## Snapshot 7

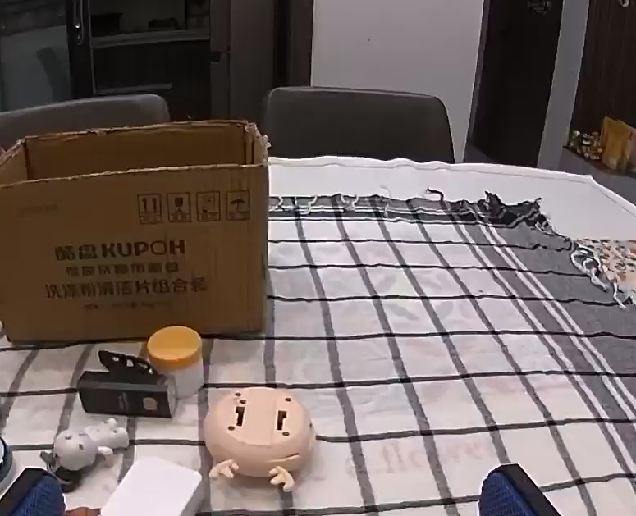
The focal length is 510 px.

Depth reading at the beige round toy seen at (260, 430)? 28.7 centimetres.
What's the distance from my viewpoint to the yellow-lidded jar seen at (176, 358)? 33.4 centimetres.
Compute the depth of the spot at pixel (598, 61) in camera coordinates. 245.4 centimetres.
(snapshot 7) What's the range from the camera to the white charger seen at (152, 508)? 24.4 centimetres.
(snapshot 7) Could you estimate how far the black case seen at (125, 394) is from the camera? 32.1 centimetres.
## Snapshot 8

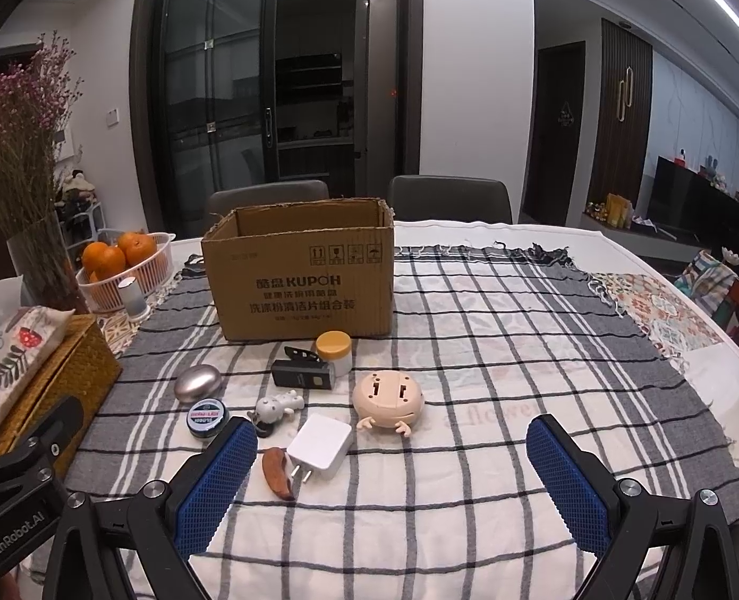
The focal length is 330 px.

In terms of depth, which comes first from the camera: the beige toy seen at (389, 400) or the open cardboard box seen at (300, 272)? The beige toy.
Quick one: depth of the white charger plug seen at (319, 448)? 26.3 centimetres.
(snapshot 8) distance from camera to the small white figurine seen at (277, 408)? 30.0 centimetres.
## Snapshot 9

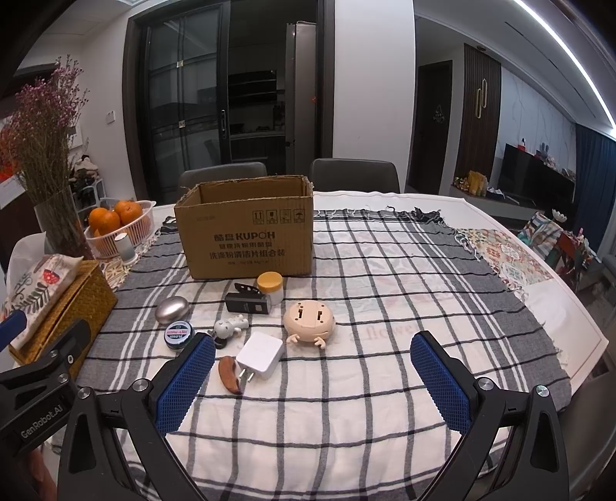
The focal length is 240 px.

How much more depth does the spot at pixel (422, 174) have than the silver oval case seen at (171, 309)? 285.3 centimetres.
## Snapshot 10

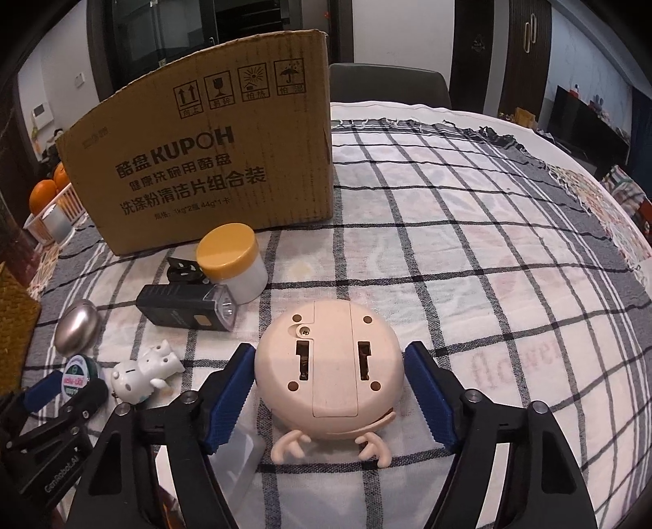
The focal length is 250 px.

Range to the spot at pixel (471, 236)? 19.1 centimetres.
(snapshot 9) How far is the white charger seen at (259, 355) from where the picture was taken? 27.2 centimetres.
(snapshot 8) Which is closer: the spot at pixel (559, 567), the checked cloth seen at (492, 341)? The spot at pixel (559, 567).
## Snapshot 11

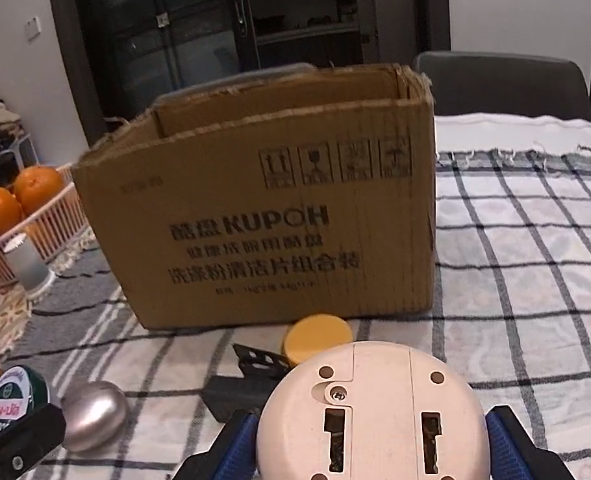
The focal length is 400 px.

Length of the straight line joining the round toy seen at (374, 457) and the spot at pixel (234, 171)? 17.0 centimetres.
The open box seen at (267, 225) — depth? 23.8 centimetres.
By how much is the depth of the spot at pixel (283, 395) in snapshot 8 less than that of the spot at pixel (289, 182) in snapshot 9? 14.3 centimetres.
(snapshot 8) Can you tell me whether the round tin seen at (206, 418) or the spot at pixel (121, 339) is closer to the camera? The round tin seen at (206, 418).
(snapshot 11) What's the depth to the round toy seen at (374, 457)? 8.7 centimetres.
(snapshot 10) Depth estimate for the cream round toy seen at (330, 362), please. 10.1 centimetres.
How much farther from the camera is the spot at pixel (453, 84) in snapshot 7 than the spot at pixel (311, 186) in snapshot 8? 84.4 centimetres.
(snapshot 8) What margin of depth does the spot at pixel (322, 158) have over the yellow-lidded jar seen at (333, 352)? 288.7 centimetres.
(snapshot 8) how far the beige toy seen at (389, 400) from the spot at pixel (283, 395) 11.2 centimetres.
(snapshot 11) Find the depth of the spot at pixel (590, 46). 111.2 centimetres.
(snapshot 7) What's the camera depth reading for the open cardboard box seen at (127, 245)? 35.5 centimetres.
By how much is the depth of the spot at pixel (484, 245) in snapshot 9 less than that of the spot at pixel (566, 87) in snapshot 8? 176.5 centimetres.
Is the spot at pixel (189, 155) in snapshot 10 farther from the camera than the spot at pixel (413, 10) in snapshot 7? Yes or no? No.
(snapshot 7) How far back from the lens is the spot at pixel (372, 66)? 159.7 centimetres.
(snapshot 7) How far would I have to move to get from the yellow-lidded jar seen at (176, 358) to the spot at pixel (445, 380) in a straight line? 21.0 centimetres.
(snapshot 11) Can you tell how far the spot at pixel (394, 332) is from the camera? 25.9 centimetres.
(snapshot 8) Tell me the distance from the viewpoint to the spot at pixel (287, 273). 37.0 centimetres.
